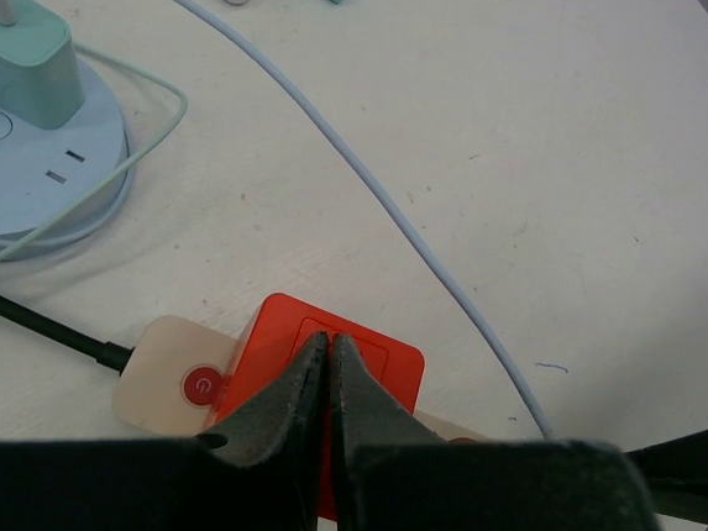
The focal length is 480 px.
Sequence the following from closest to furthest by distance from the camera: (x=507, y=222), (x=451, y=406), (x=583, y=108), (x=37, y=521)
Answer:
1. (x=37, y=521)
2. (x=451, y=406)
3. (x=507, y=222)
4. (x=583, y=108)

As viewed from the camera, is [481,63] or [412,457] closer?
[412,457]

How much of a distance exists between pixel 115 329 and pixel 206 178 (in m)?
0.088

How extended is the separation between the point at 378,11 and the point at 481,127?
0.109m

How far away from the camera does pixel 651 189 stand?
377mm

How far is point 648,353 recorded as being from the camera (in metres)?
0.320

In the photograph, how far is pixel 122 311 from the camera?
0.218 meters

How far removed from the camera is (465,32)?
1.181ft

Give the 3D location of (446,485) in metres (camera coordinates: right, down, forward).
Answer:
(0.006, 0.015, 0.032)

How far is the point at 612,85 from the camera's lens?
15.88 inches

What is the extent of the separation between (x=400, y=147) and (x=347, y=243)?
78 millimetres

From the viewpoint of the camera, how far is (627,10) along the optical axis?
0.450 metres

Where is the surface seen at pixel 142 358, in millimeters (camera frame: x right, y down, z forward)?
(-88, 39, 199)

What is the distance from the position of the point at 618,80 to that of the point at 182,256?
1.275 ft

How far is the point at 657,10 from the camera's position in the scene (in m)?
0.470

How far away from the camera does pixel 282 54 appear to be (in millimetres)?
295

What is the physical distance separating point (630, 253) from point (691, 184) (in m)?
0.114

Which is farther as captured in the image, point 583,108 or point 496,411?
point 583,108

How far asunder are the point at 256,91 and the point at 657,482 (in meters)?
0.262

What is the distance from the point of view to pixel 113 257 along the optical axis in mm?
224

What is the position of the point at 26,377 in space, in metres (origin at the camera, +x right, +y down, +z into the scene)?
(-0.135, 0.046, 0.197)

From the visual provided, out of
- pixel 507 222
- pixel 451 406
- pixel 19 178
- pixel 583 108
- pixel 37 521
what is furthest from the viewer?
pixel 583 108

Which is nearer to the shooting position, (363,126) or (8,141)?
(8,141)
